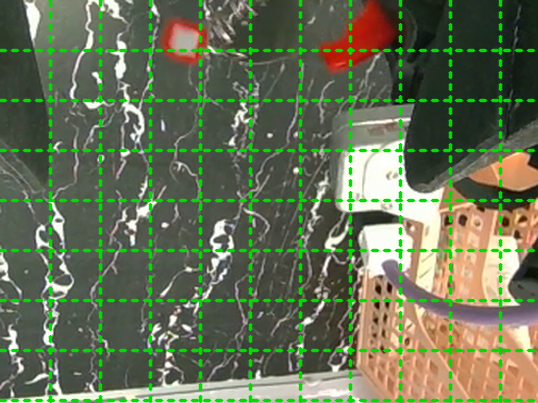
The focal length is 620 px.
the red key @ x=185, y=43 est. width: 4 centimeters
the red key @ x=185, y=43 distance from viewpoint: 49 centimeters
